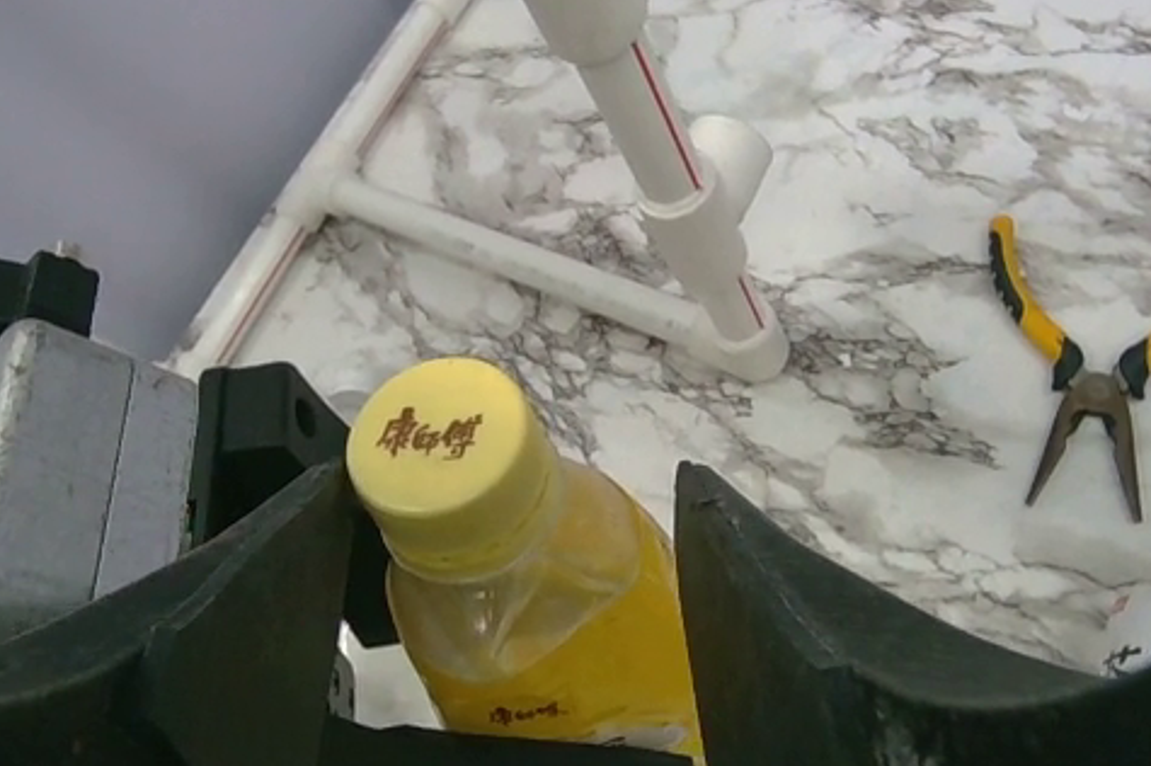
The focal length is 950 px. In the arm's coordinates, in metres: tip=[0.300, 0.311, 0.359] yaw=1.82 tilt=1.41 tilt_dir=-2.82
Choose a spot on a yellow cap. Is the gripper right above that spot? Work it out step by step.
Yellow cap: at (449, 456)
Going straight down, the gripper lands at: (508, 490)
Error right in the picture ≈ -0.002 m
Error up in the picture ≈ 0.000 m
Picture right, in the arm's axes = (cos(yaw), sin(yaw)) = (cos(1.82), sin(1.82)) = (-0.247, 0.969)
Picture up, in the arm's axes = (-sin(yaw), cos(yaw)) = (-0.969, -0.247)
Move = error right × picture right + error up × picture up = -0.002 × (-0.247, 0.969) + 0.000 × (-0.969, -0.247) = (0.000, -0.002) m
New position = tip + move = (0.300, 0.311) + (0.000, -0.002) = (0.300, 0.309) m
Length of the move = √(0.000² + (-0.002)²) = 0.002 m
Lined up (within 0.02 m)? 0.002 < 0.02, so yes
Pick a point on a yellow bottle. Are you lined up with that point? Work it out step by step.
Yellow bottle: at (529, 578)
Going straight down, the gripper lands at: (508, 490)
Error right in the picture ≈ -0.002 m
Error up in the picture ≈ -0.010 m
Picture right, in the arm's axes = (cos(yaw), sin(yaw)) = (cos(1.82), sin(1.82)) = (-0.247, 0.969)
Picture up, in the arm's axes = (-sin(yaw), cos(yaw)) = (-0.969, -0.247)
Move = error right × picture right + error up × picture up = -0.002 × (-0.247, 0.969) + (-0.010) × (-0.969, -0.247) = (0.010, 0.001) m
New position = tip + move = (0.300, 0.311) + (0.010, 0.001) = (0.310, 0.312) m
Length of the move = √(0.010² + 0.001²) = 0.010 m
Lined up (within 0.02 m)? 0.010 < 0.02, so yes
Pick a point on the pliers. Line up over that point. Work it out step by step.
Pliers: at (1096, 393)
Going straight down, the gripper lands at: (508, 490)
Error right in the picture ≈ 0.137 m
Error up in the picture ≈ 0.144 m
Picture right, in the arm's axes = (cos(yaw), sin(yaw)) = (cos(1.82), sin(1.82)) = (-0.247, 0.969)
Picture up, in the arm's axes = (-sin(yaw), cos(yaw)) = (-0.969, -0.247)
Move = error right × picture right + error up × picture up = 0.137 × (-0.247, 0.969) + 0.144 × (-0.969, -0.247) = (-0.173, 0.097) m
New position = tip + move = (0.300, 0.311) + (-0.173, 0.097) = (0.127, 0.408) m
Length of the move = √((-0.173)² + 0.097²) = 0.198 m
Already lined up (within 0.02 m)? 0.198 ≥ 0.02, so no
